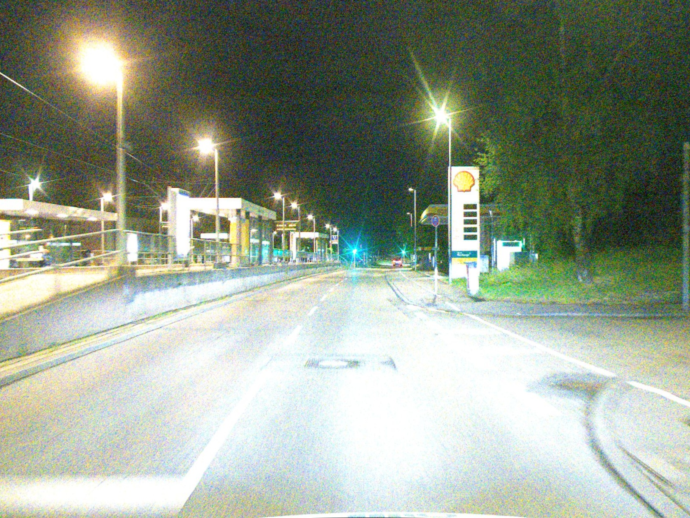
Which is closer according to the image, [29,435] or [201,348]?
[29,435]

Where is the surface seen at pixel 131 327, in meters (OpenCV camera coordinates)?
(-4.04, 1.23, 13.33)

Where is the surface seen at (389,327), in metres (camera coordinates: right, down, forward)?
(0.96, 1.42, 15.02)

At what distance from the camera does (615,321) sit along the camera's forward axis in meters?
15.8

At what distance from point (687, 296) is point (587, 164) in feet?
15.2

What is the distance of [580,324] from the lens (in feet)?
50.9

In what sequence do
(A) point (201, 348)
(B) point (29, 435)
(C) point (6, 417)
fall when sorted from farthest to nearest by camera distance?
(A) point (201, 348) → (C) point (6, 417) → (B) point (29, 435)

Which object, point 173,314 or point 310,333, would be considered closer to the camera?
point 310,333

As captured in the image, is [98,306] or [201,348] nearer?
[201,348]

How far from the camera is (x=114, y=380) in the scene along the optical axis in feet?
27.5

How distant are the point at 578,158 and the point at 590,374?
13584mm

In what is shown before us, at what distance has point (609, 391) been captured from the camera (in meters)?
7.41

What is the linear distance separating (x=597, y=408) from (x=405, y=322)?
9.69 m

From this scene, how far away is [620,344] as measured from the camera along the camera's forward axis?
1193cm

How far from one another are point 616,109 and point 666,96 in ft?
6.66

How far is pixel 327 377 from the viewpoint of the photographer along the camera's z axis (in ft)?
28.4

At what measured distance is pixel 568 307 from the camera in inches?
761

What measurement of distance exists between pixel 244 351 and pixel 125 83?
6.56 m

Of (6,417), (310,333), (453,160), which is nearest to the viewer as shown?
(6,417)

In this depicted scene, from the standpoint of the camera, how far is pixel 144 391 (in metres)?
7.72

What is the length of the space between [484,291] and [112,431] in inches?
771

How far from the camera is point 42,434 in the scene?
591 cm

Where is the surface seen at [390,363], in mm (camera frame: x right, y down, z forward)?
(635, 1395, 9786)
